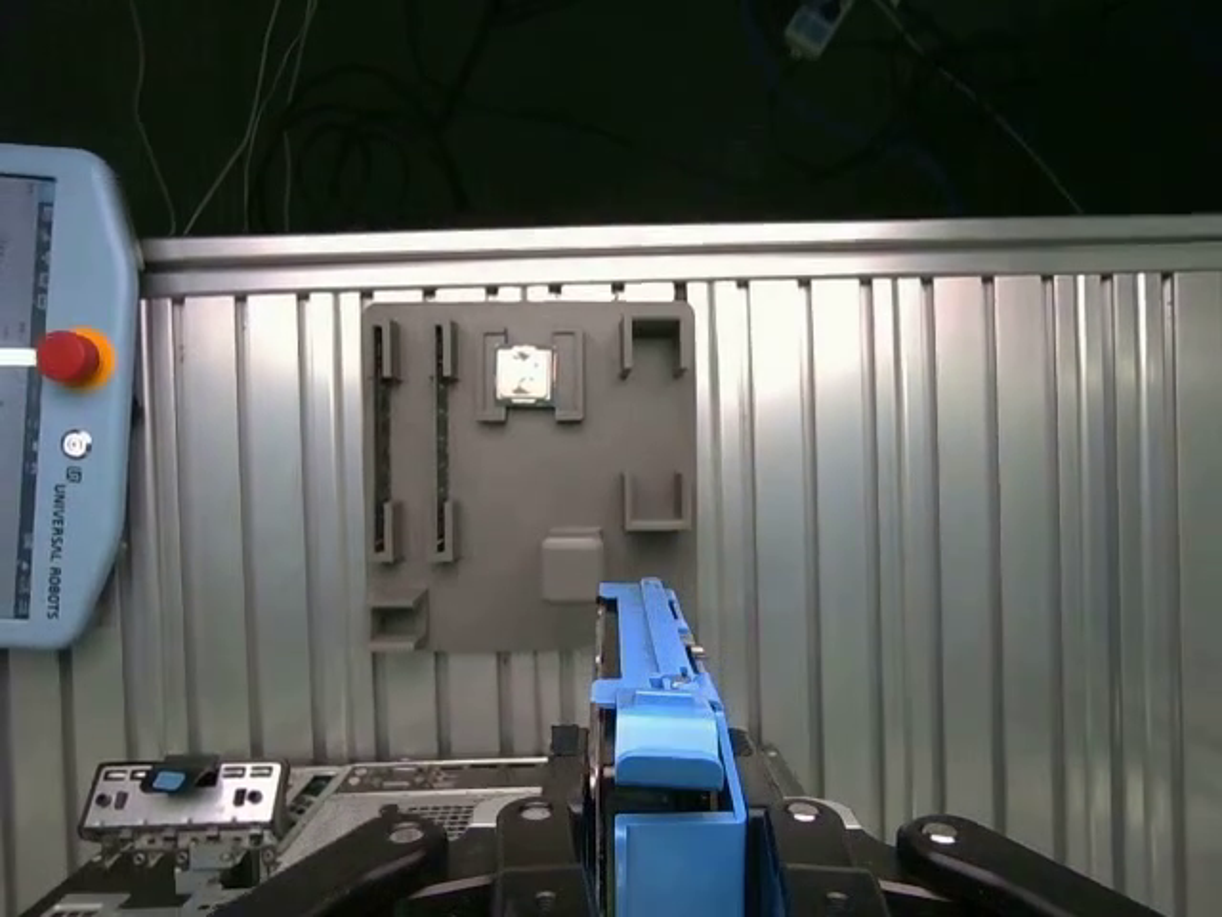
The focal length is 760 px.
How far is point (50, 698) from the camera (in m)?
0.476
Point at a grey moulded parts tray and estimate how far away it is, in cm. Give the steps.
Location: (531, 425)
Edge pixels: (528, 302), (528, 650)
Size in pixels = 650 - 302 = 348 px
Physical size ≈ 21.7 cm
Distance = focal length * physical size / size in pixels = 760 * 21.7 / 348 = 47.4 cm
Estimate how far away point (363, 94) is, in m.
1.307
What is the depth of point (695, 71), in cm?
130.7
